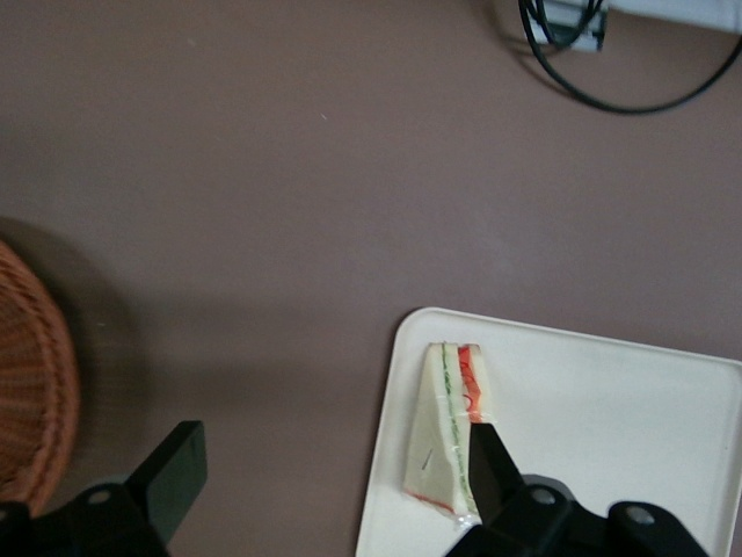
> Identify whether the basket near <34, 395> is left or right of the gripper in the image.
left
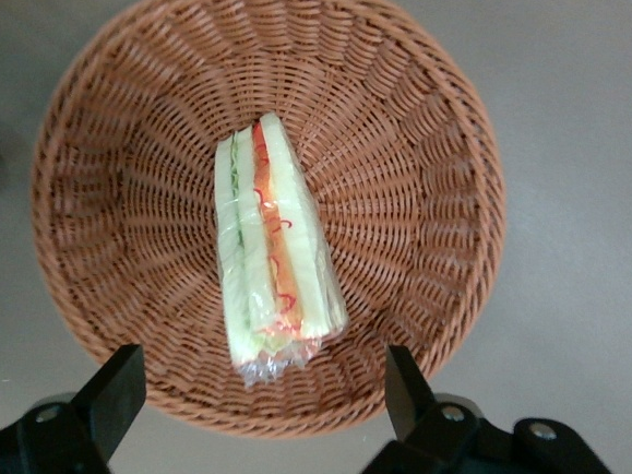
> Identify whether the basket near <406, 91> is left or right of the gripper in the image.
right
